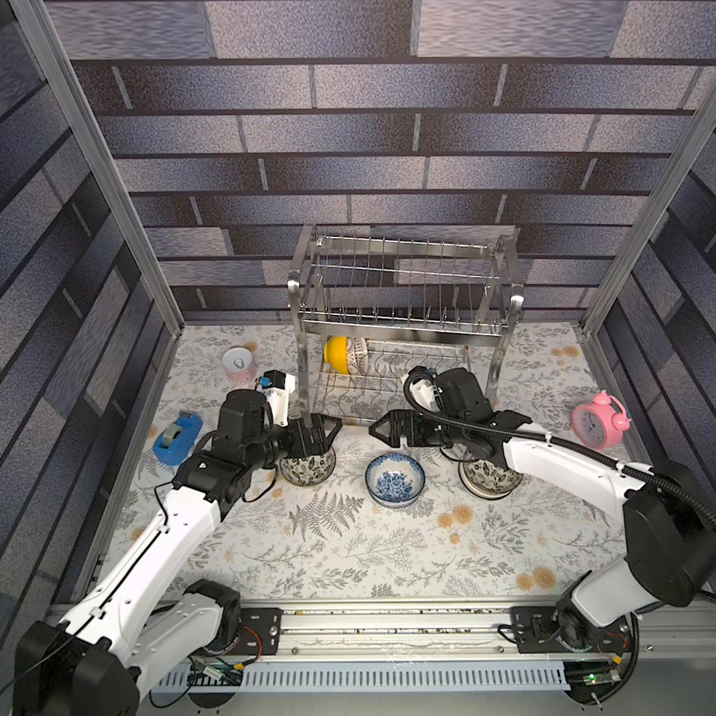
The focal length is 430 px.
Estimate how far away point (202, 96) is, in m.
0.82
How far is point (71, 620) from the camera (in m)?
0.41
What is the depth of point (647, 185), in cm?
96.4
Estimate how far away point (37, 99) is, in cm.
74.3
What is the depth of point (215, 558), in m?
0.84
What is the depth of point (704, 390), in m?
0.85
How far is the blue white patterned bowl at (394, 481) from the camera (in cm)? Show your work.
Endpoints: (365, 481), (424, 481)
Real size: about 12.0 cm
Apparent size = 424 - 365 = 59 px
Depth = focal length * real size / apparent size = 430 * 12.0 / 59 = 87.5 cm
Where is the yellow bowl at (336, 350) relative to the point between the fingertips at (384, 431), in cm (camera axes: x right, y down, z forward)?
-10.6, -16.4, 17.7
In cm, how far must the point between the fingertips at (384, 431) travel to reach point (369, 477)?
10.8
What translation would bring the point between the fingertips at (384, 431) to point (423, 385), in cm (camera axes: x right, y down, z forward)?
6.9, -9.3, -5.6
